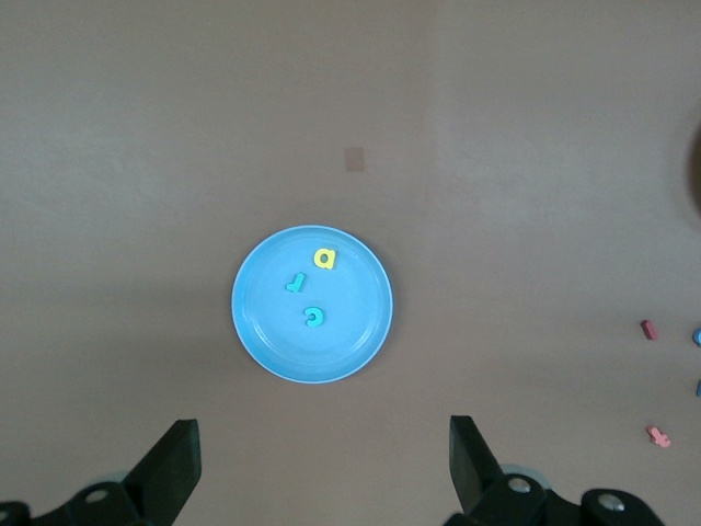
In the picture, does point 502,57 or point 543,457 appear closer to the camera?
point 502,57

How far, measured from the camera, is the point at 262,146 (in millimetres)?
526

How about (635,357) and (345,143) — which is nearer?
(345,143)

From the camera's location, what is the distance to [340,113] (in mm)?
523

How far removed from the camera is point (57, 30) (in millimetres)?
508

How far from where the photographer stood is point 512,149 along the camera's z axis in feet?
1.743

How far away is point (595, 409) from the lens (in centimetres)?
56.8

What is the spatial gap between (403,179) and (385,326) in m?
0.185

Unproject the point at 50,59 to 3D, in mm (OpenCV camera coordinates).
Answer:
(-368, -253, 512)

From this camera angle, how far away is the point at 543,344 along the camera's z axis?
558mm

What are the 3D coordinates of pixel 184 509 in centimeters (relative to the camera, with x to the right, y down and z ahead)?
(-23.0, 32.8, 57.1)

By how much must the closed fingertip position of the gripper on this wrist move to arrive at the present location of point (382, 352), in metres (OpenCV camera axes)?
(0.048, 0.048, 0.390)

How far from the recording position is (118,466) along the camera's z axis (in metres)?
0.564

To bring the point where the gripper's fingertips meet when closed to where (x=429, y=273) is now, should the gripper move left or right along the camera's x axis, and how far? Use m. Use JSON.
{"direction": "right", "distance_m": 0.108}

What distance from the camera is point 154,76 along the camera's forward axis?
516mm

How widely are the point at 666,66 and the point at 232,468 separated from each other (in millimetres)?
759

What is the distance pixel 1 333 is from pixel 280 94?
0.472 m

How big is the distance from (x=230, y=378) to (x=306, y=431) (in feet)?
0.400

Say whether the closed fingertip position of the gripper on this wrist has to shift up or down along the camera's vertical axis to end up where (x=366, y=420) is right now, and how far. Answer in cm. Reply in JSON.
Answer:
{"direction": "down", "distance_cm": 14.0}

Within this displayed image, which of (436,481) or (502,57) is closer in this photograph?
(502,57)

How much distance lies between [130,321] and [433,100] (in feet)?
1.561

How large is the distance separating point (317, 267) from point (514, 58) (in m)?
0.356

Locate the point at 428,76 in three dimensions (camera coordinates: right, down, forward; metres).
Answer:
(0.092, -0.236, 0.521)

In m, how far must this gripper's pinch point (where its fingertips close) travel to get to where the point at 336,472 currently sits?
0.459

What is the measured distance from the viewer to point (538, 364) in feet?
1.840
